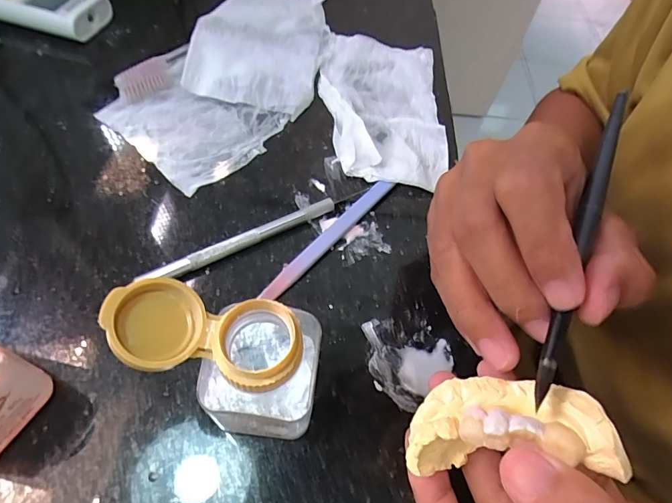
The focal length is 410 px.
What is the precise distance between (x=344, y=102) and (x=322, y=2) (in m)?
0.127

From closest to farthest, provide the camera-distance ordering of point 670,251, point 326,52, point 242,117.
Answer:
point 670,251
point 242,117
point 326,52

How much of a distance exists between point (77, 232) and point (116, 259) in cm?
3.0

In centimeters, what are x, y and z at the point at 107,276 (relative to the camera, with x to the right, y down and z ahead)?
(-12.0, 1.3, 21.1)

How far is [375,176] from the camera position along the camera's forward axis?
0.840 feet

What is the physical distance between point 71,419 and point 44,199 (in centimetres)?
13.0

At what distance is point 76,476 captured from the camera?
0.537 ft

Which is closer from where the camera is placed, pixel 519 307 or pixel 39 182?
pixel 519 307

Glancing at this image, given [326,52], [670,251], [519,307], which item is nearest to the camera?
[519,307]

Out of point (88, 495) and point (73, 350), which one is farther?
point (73, 350)

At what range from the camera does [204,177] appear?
0.251 meters

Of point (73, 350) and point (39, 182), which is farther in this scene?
point (39, 182)

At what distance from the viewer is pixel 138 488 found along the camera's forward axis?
0.164m

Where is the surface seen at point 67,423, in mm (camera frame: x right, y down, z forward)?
(-115, 73, 173)

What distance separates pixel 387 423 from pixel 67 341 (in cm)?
15.4

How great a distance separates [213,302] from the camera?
21.0 cm

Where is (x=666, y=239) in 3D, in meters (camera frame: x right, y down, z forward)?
(0.185, -0.007, 0.230)

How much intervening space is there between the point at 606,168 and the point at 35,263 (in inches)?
11.06

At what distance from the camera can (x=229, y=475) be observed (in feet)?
0.553

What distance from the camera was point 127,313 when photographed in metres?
0.129

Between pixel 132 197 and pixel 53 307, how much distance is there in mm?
74

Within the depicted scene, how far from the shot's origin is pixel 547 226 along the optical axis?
13.3 centimetres

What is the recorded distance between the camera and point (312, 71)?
0.993ft
